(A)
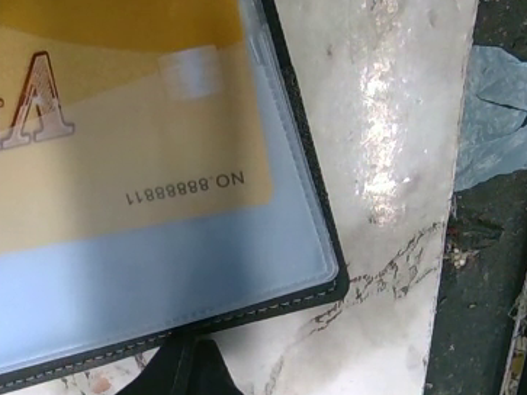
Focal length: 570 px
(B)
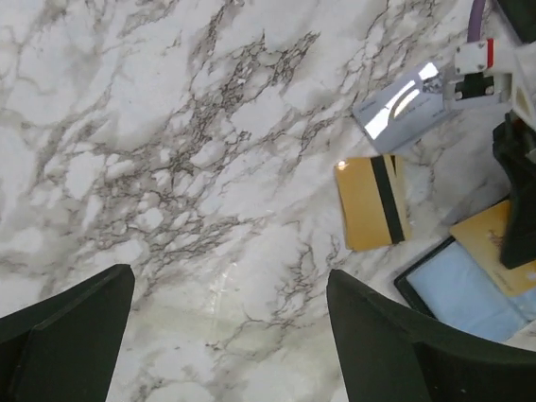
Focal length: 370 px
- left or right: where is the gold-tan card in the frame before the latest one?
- Left
